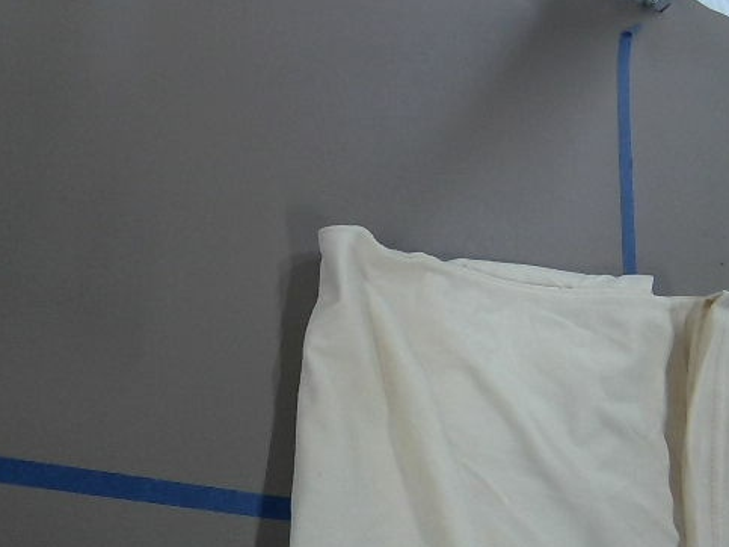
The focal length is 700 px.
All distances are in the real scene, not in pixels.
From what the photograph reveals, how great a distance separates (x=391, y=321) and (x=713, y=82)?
33.4cm

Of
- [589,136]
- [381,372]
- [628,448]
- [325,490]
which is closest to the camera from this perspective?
[325,490]

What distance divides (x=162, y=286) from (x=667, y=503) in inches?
11.57

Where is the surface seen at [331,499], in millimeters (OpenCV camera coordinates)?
(-15, 104, 322)

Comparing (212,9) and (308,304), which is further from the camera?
(212,9)

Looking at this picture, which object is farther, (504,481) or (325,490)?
(504,481)

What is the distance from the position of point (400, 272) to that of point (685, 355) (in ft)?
0.63

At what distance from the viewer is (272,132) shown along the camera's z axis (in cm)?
37.8

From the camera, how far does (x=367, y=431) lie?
340 millimetres

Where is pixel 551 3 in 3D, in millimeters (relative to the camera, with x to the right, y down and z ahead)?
(128, -185, 486)

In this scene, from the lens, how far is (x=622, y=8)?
509 mm

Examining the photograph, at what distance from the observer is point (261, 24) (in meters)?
0.40

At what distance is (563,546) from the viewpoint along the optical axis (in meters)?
0.35

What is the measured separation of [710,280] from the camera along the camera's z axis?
0.46 metres

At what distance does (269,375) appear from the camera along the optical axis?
1.096ft

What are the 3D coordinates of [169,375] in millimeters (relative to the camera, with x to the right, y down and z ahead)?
(-88, 46, 317)

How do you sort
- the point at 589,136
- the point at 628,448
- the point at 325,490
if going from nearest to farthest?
1. the point at 325,490
2. the point at 628,448
3. the point at 589,136

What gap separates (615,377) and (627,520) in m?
0.08

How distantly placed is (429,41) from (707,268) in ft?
0.76

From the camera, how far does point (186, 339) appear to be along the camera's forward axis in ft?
1.07

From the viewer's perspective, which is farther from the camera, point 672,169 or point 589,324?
point 672,169

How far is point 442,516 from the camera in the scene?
0.34 meters

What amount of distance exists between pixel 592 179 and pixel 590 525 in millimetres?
209
